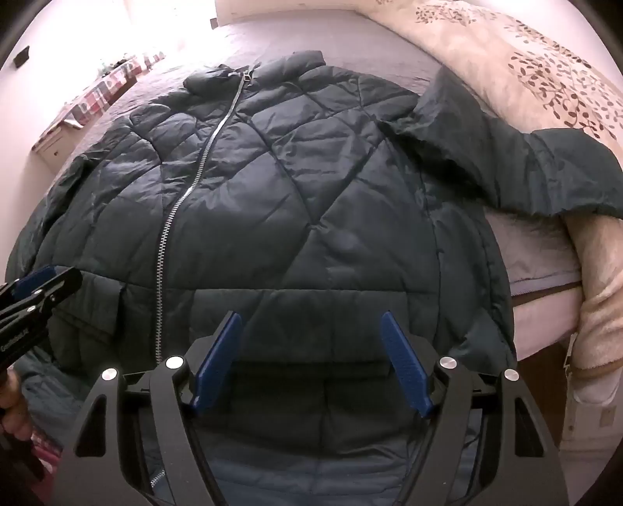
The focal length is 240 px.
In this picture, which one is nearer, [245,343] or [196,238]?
[245,343]

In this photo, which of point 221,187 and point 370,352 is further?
point 221,187

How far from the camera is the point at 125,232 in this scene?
0.548 feet

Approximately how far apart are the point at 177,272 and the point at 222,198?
0.067m

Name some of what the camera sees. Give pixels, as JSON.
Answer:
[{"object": "beige leaf-print blanket", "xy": [525, 70]}]

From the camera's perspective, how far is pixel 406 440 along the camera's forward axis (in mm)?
118

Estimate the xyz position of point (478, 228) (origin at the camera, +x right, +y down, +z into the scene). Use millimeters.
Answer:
(146, -23, 169)

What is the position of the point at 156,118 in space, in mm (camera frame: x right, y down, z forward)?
(-236, -212, 273)

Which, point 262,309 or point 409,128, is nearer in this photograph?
point 262,309

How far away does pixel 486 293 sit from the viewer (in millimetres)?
150

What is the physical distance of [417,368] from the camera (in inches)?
2.79

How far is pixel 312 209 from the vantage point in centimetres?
17.3

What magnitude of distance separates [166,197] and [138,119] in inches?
9.57

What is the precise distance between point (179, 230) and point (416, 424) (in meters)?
0.225

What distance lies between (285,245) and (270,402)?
4.22 inches

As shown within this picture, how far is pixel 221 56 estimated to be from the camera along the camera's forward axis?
1.603 ft

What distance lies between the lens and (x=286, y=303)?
0.475 feet

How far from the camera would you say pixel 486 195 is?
0.623 feet
